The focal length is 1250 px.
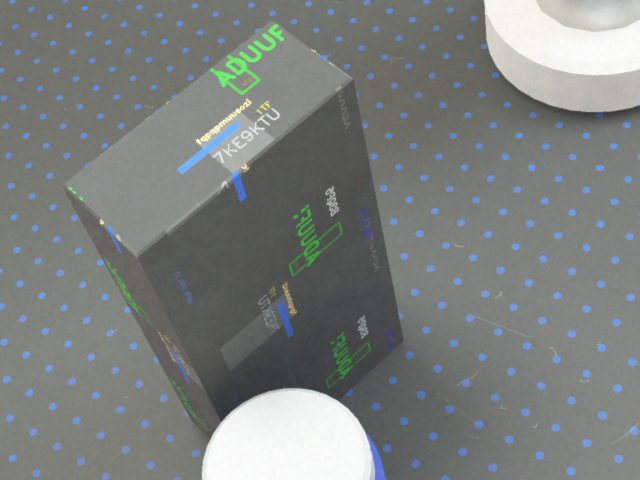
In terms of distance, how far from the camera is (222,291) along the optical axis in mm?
413

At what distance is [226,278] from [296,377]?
9.1cm

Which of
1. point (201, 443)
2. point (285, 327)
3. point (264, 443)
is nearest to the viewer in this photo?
point (264, 443)

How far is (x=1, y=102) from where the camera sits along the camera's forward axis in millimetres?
650

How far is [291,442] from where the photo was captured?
41.8 cm

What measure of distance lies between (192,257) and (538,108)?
262mm

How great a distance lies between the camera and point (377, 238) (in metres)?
0.468

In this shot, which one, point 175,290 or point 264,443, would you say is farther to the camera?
point 264,443

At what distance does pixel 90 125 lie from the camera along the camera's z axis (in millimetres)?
633

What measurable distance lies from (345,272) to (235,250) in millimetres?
72

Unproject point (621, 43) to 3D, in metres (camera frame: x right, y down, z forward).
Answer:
(0.137, -0.089, 0.567)

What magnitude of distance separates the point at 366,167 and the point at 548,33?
184mm

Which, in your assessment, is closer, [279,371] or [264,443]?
[264,443]

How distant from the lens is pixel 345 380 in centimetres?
52.2

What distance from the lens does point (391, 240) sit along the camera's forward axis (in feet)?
1.867

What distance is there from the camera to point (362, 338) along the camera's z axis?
509 millimetres

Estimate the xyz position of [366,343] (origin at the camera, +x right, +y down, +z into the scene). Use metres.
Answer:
(0.019, 0.043, 0.515)
